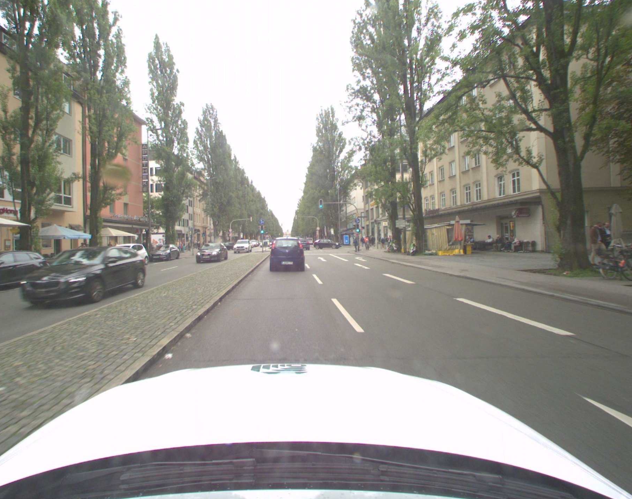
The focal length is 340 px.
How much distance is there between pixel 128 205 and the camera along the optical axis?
4130cm

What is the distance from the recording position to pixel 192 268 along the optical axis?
18.7 meters

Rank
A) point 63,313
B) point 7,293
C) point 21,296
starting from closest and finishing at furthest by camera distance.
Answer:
point 63,313, point 21,296, point 7,293

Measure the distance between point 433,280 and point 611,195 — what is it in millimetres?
20719

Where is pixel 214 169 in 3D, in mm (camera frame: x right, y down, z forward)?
(-22852, -17347, 71962)

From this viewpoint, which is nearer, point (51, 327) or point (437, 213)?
point (51, 327)

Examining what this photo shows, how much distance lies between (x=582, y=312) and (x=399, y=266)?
1156 centimetres

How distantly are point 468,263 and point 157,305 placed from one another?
16127mm

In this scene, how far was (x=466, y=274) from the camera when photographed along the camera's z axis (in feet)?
46.6

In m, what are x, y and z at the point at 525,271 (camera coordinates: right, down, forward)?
(8.19, 0.81, 14.79)

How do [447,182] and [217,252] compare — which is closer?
[217,252]

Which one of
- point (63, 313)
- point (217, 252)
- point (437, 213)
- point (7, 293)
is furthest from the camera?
point (437, 213)

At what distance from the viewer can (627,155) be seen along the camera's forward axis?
2064 cm

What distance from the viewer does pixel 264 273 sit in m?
14.7

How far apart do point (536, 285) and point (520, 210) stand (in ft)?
55.7

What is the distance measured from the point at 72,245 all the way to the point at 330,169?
5268cm

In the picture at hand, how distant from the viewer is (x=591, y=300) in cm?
875

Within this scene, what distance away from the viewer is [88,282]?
8264 mm

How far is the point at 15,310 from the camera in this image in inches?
290

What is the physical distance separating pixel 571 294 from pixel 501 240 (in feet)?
67.5

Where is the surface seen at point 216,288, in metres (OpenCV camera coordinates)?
(-2.84, 1.09, 9.28)

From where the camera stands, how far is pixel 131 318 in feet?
18.6
